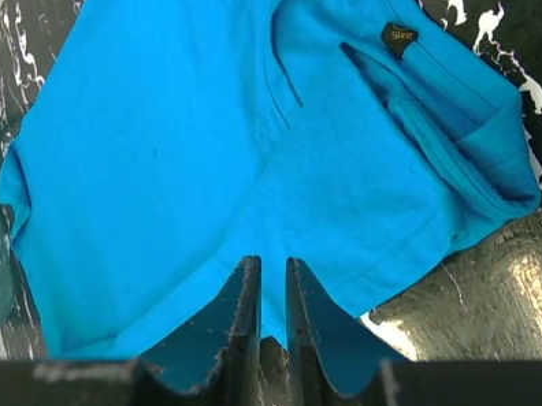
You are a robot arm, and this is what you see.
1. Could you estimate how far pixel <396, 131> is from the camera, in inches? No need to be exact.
10 in
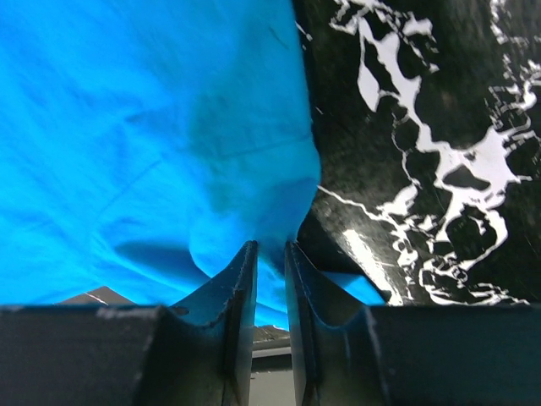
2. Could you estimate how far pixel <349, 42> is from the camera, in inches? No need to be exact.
4 in
